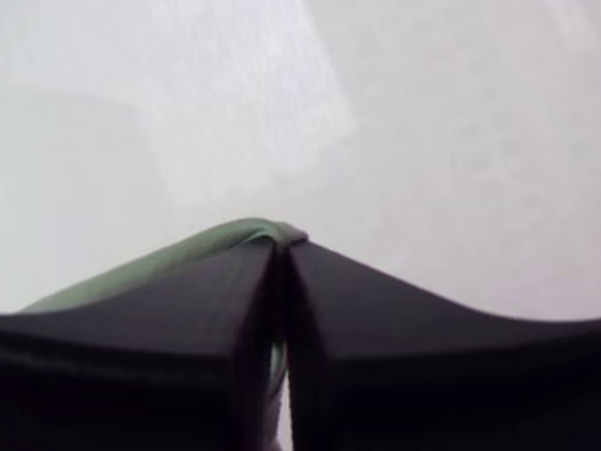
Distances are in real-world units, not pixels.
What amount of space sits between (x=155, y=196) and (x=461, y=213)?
307 mm

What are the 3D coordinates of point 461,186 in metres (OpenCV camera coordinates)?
(0.151, -0.033, 0.448)

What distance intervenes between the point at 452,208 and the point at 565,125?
13.9cm

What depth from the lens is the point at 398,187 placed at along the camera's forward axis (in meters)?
0.458

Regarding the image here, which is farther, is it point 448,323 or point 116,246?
point 116,246

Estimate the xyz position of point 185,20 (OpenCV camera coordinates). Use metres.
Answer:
(-0.119, -0.208, 0.467)

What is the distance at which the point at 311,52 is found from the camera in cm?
45.1

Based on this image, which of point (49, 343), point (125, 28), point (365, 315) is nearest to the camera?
point (49, 343)

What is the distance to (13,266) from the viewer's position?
0.555 metres

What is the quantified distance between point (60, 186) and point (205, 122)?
197mm

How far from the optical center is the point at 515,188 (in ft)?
1.442

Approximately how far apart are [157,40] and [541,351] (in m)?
0.510

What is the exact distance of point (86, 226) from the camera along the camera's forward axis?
524 mm

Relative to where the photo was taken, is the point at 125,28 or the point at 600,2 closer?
the point at 600,2

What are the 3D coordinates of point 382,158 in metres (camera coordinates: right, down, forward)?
(0.077, -0.061, 0.457)

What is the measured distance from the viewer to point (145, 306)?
0.060 metres

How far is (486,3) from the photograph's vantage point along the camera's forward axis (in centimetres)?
41.5

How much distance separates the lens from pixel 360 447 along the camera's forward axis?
1.60 inches

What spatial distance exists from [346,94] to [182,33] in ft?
0.595

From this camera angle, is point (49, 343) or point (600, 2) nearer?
point (49, 343)

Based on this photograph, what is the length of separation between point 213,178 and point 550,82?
34.7 centimetres

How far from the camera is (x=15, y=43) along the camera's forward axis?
509 mm

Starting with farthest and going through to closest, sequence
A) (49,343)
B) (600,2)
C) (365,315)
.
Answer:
(600,2), (365,315), (49,343)
